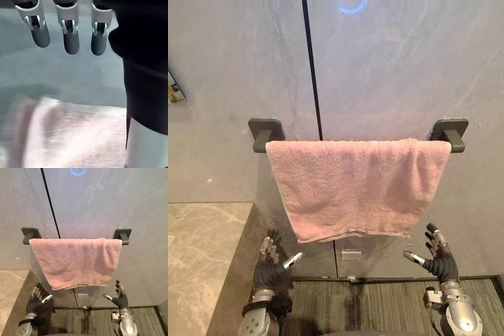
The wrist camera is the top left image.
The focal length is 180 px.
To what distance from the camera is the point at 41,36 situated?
0.682 feet

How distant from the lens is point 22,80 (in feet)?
0.800

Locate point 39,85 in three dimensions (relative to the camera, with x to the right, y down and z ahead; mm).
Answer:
(-55, 2, 240)

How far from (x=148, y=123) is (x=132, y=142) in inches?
0.58

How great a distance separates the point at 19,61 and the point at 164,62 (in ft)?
0.748

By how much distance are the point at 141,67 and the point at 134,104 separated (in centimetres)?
1.4

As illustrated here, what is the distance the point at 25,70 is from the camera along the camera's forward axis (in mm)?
244

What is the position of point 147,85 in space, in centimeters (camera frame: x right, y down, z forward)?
(1.7, 0.0, 4.9)

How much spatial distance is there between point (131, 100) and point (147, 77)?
0.040ft

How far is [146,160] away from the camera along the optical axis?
6.2 cm

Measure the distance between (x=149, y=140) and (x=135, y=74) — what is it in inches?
0.90

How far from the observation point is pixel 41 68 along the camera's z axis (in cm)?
24.2

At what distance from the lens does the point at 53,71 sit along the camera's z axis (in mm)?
239

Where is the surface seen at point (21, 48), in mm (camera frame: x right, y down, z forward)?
(-79, -46, 248)

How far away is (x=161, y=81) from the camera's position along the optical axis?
0.046 m

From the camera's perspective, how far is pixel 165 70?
0.043 metres

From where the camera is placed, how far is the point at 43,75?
240mm
